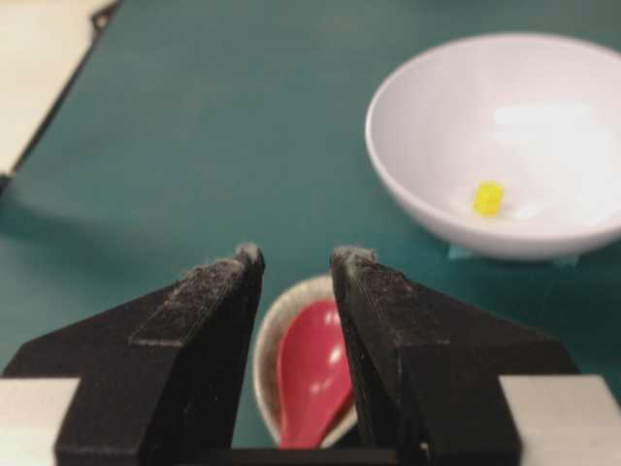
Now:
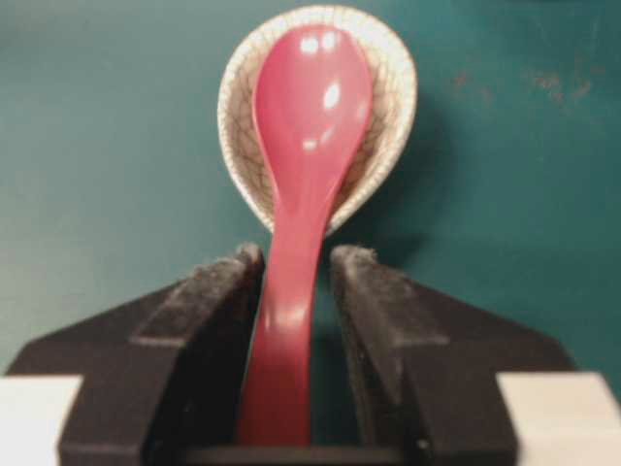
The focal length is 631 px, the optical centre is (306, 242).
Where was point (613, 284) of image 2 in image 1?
out of view
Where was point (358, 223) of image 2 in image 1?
[348, 442]
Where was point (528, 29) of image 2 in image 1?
[493, 292]
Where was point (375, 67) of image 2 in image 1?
hidden
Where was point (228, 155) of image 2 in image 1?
[257, 389]
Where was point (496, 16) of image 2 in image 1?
[470, 279]
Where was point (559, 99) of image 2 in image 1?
hidden
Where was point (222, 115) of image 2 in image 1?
[256, 357]
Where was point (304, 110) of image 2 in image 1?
[311, 360]
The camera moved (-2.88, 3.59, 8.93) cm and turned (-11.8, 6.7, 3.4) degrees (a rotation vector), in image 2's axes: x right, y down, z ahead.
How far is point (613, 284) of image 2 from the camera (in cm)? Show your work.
Same point in image 1: out of view, so can't triangulate
Estimated depth: about 19.1 cm
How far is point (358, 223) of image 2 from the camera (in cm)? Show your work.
Same point in image 1: (348, 442)
Lens distortion: small
Corrected for the turn = (348, 442) rotated by (11.8, -6.7, -3.4) degrees = (281, 305)
Disparity in y = 305 - 223 = 82 px
Pixels from centre = 305 - 242 = 63 px
Depth = (focal length * move down - pixels from centre * move ahead) / disparity = (631 * 3.59 - 63 * 8.93) / 82 = (2265.29 - 562.59) / 82 = 1702.7 / 82 = 20.8 cm
